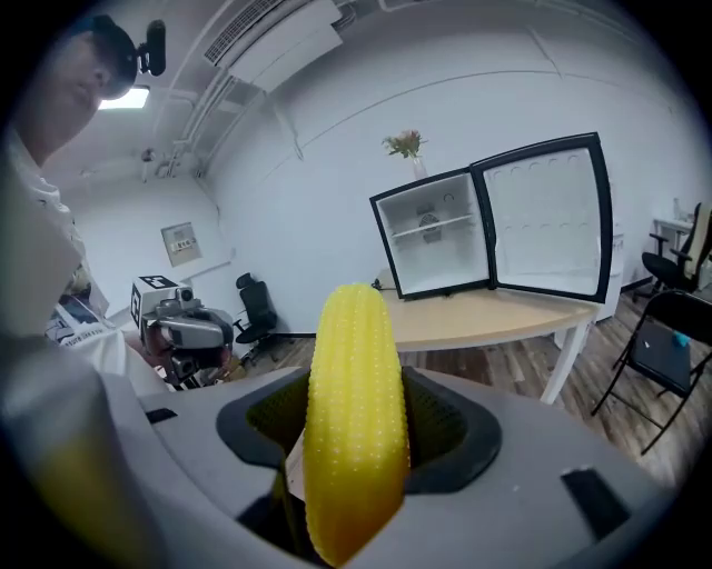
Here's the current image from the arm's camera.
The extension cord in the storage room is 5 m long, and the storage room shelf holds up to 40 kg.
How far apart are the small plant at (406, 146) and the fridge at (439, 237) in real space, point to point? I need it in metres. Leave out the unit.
0.467

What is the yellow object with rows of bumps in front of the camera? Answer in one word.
Corn

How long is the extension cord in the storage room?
The extension cord is 5 m long.

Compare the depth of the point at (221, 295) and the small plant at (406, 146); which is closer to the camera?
small plant at (406, 146)

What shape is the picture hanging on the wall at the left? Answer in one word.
Rectangular

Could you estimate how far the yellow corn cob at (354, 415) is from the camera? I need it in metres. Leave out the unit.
0.071

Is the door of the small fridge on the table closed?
No, the fridge door is wide open.

